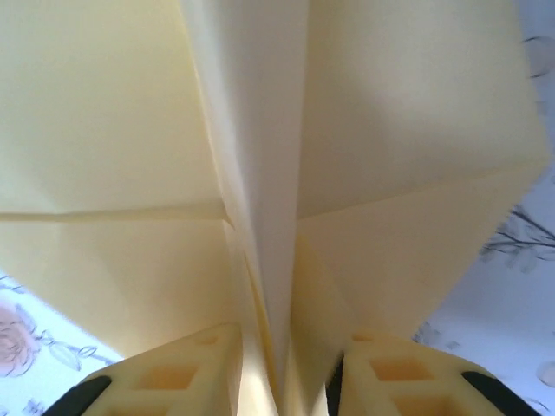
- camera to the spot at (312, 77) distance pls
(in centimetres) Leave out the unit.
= 8.4
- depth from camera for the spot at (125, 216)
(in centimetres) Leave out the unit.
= 9.5
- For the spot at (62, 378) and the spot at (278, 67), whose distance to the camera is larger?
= spot at (62, 378)
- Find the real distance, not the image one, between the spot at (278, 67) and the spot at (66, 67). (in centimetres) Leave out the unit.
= 5.4
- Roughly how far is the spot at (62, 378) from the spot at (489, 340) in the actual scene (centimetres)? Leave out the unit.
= 13.4
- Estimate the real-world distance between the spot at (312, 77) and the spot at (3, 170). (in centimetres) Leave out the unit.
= 8.8
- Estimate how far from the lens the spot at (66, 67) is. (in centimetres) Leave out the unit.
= 8.5
